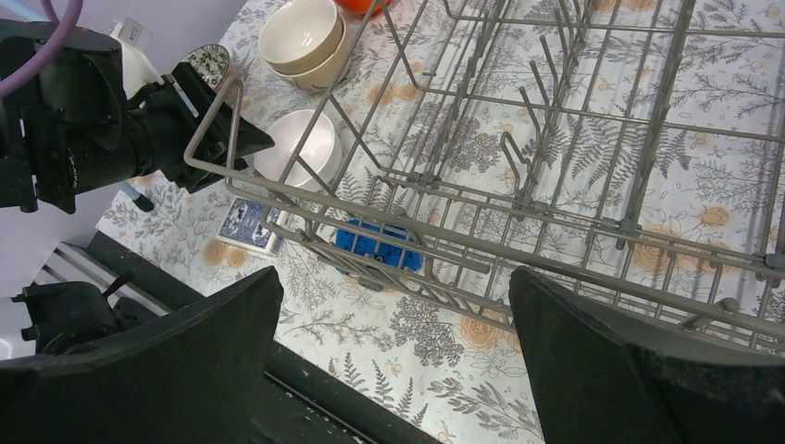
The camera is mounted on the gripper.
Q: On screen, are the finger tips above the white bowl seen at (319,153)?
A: no
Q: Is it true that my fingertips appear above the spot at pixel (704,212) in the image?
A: no
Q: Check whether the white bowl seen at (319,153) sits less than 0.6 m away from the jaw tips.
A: yes
